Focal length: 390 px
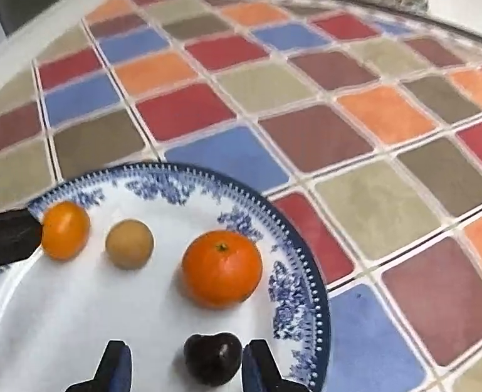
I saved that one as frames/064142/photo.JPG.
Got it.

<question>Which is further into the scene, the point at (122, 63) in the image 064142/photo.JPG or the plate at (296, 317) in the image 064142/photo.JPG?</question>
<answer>The point at (122, 63) in the image 064142/photo.JPG is farther.</answer>
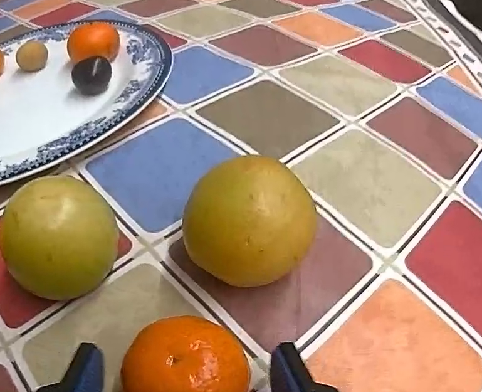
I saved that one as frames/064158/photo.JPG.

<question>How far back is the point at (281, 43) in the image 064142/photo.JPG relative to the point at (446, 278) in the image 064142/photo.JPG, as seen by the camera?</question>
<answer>Roughly 17.7 cm.</answer>
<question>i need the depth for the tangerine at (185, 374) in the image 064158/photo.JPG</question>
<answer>Roughly 9.8 cm from the viewpoint.</answer>
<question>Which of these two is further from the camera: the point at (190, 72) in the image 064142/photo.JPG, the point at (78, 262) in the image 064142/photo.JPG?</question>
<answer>The point at (190, 72) in the image 064142/photo.JPG lies farther out.</answer>
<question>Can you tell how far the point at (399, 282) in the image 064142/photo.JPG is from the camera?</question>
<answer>Roughly 20.9 cm.</answer>
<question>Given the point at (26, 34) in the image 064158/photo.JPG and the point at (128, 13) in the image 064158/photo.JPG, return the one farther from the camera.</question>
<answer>It would be the point at (128, 13) in the image 064158/photo.JPG.</answer>
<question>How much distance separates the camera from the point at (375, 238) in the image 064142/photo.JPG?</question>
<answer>22.9 cm.</answer>
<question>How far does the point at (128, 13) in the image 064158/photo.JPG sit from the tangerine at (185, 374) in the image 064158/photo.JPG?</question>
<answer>I get 37.1 cm.</answer>
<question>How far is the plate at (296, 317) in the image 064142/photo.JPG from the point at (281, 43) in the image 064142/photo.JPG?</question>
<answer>Roughly 30.0 cm.</answer>
